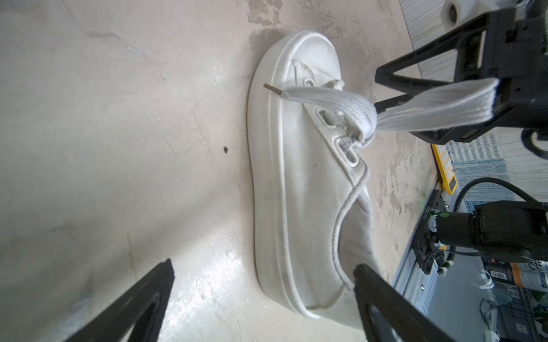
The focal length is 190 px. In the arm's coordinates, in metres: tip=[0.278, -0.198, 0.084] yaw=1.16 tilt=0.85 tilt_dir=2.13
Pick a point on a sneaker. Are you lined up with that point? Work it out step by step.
Sneaker: pixel (311, 122)
Where the gripper would land if lowered straight down: (212, 249)
Offset right in the picture ≈ 0.055 m
Offset up in the picture ≈ 0.093 m
Picture right, in the arm's axes = (cos(yaw), sin(yaw)) = (cos(1.16), sin(1.16)) = (0.399, 0.917)
Picture up, in the arm's axes = (-sin(yaw), cos(yaw)) = (-0.917, 0.399)
Move = offset right × picture right + offset up × picture up = 0.055 × (0.399, 0.917) + 0.093 × (-0.917, 0.399) = (-0.063, 0.088) m
New position = tip + move = (0.278, -0.198) + (-0.063, 0.088) = (0.215, -0.110) m
Distance to move = √((-0.063)² + 0.088²) = 0.108 m
Lined up (within 0.02 m)? 0.108 ≥ 0.02, so no
